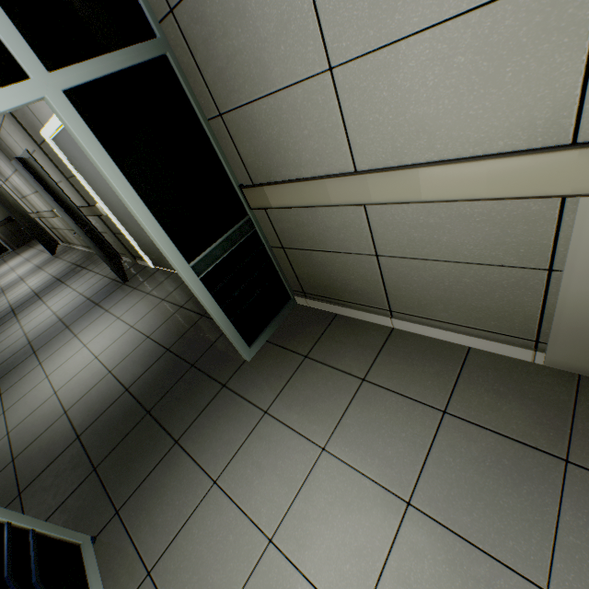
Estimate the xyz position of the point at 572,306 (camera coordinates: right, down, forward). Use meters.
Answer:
(1.23, 0.05, 1.30)

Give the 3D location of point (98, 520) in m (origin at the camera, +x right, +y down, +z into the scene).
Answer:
(-1.27, 1.46, 1.90)

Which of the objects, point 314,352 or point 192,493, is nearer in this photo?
point 192,493

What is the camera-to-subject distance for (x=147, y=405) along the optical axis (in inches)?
99.6

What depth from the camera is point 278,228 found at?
2.21 meters

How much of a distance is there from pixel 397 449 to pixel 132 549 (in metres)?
1.62

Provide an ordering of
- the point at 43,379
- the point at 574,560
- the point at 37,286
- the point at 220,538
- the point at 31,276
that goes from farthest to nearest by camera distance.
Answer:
the point at 31,276 → the point at 37,286 → the point at 43,379 → the point at 220,538 → the point at 574,560

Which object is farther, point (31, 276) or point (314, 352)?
point (31, 276)

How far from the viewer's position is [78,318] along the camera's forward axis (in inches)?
178

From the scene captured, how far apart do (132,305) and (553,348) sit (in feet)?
14.8

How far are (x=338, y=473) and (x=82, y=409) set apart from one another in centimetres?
259

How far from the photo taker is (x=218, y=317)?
7.13 ft

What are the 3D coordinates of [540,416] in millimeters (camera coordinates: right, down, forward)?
(1203, 596, 1439)

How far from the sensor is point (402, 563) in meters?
1.24

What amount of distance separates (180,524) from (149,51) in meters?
2.62

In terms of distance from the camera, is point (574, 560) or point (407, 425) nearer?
point (574, 560)

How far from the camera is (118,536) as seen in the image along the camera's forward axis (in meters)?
1.78

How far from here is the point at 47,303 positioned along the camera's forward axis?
568 cm

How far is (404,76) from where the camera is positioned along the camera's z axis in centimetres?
110

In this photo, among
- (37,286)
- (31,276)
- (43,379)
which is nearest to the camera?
(43,379)

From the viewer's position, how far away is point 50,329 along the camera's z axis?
4621mm

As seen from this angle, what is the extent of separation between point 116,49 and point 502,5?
168 cm

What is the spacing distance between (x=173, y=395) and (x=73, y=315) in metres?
3.39
